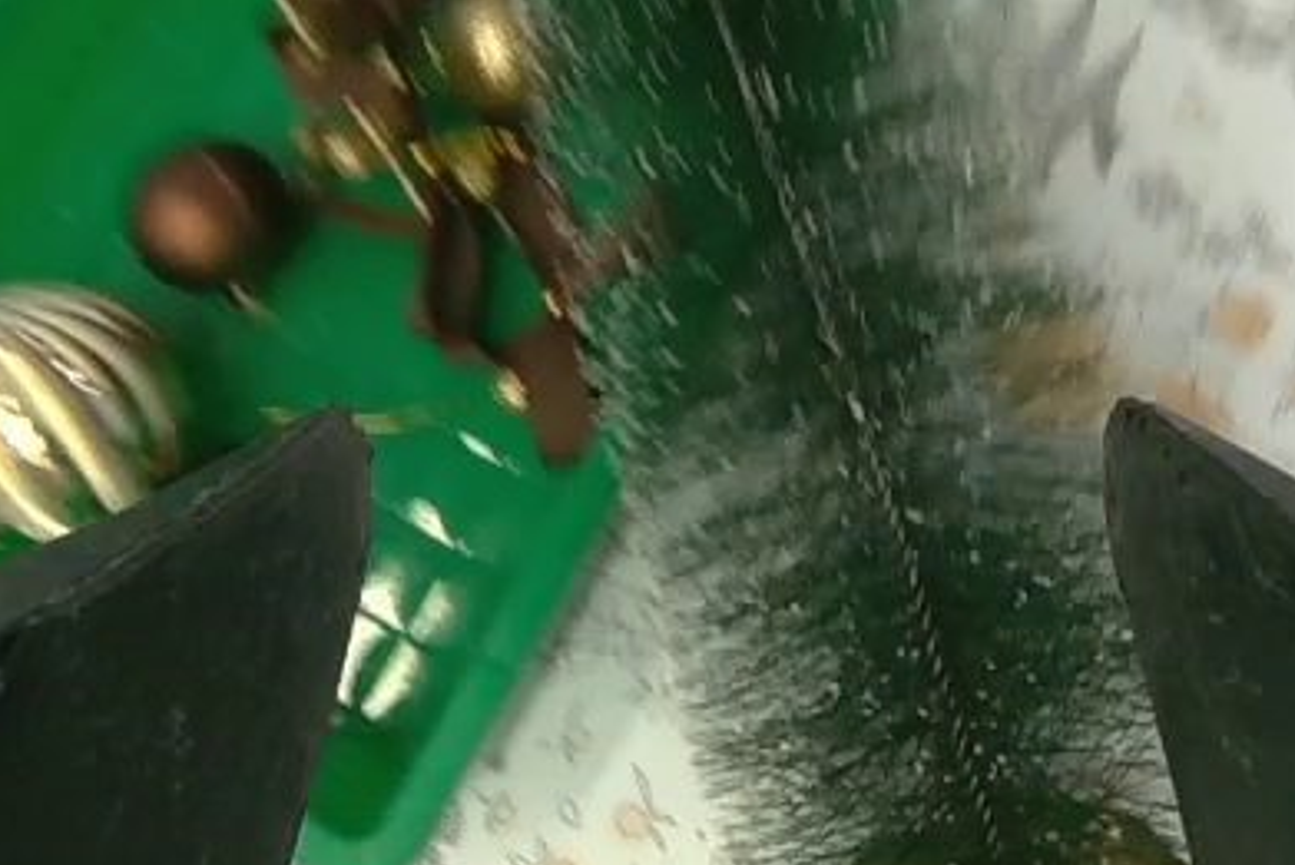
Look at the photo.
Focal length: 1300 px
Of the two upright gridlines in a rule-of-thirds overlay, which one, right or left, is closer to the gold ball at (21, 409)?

Left.

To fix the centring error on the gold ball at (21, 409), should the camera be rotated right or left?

Left.

